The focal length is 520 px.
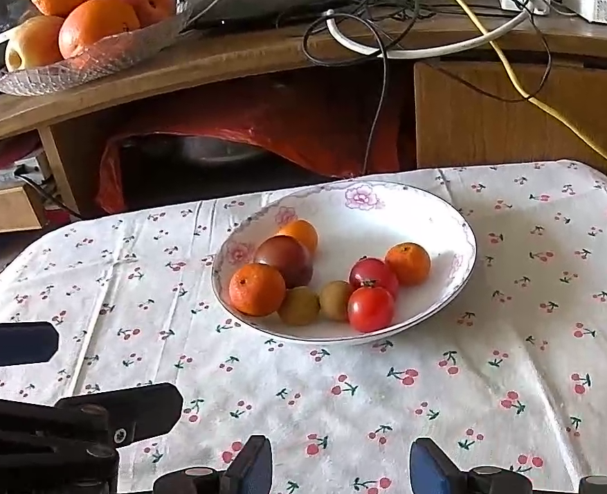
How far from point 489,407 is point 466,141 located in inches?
11.33

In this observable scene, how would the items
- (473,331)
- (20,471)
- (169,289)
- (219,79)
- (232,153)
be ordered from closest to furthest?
1. (20,471)
2. (473,331)
3. (169,289)
4. (219,79)
5. (232,153)

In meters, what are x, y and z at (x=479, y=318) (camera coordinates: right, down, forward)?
(0.115, 0.045, 0.319)

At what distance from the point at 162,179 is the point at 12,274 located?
223 millimetres

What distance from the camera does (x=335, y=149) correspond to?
58.1cm

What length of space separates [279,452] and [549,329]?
0.607 feet

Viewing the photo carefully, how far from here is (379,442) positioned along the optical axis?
0.259 meters

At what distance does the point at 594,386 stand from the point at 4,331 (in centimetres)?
30.7

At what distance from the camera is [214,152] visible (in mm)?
606

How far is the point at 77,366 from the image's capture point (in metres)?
0.344

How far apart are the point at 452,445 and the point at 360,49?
325 mm

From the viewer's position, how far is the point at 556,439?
9.21 inches

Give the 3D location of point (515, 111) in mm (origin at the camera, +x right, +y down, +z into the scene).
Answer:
(194, -132, 440)

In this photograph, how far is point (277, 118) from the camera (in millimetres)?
552

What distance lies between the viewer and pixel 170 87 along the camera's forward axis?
1.606 ft

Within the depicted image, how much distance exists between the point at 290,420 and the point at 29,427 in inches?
7.39

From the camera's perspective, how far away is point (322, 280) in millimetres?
370

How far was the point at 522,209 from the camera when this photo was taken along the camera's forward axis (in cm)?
40.6

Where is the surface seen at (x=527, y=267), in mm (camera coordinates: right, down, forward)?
(164, 11, 353)

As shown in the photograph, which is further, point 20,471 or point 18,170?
point 18,170

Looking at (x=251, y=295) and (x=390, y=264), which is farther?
(x=390, y=264)

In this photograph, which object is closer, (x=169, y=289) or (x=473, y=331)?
(x=473, y=331)

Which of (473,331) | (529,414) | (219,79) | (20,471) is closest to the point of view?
(20,471)
